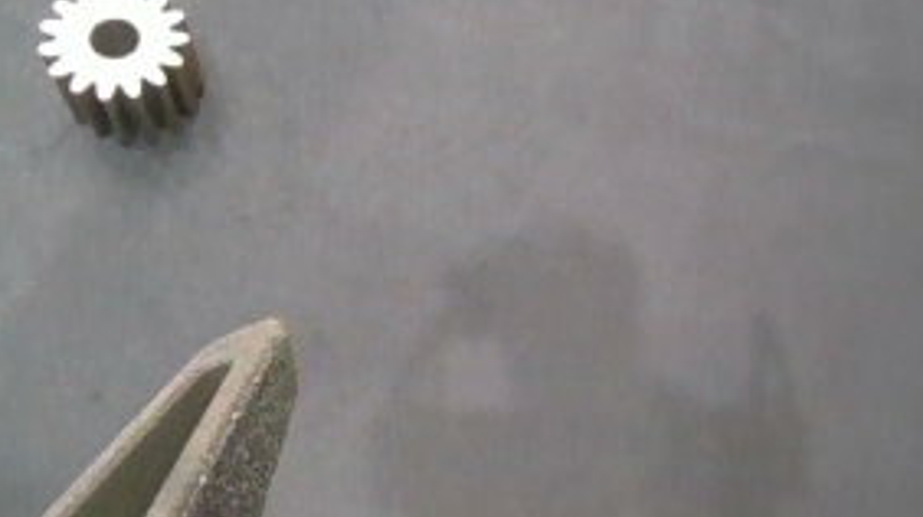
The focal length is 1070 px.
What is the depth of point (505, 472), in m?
0.320
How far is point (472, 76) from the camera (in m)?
0.360
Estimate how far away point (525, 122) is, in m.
0.358
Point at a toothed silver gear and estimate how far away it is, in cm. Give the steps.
Position in the image: (116, 50)
Endpoints: (56, 81), (190, 39)
Span in pixels = sqrt((190 - 56)^2 + (81 - 39)^2) = 140 px
Physical span: about 4.0 cm
Distance from the camera = focal length * physical span / span in pixels = 1070 * 4.0 / 140 = 30.6 cm
